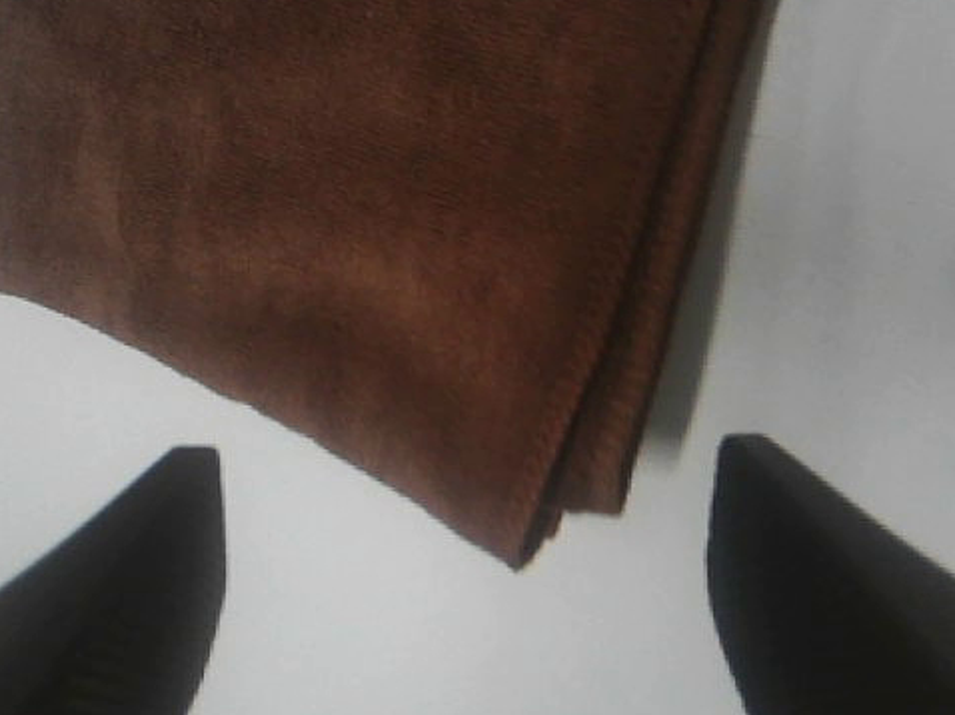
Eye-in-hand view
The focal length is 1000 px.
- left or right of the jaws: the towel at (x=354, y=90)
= left
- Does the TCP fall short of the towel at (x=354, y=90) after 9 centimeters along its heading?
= Yes
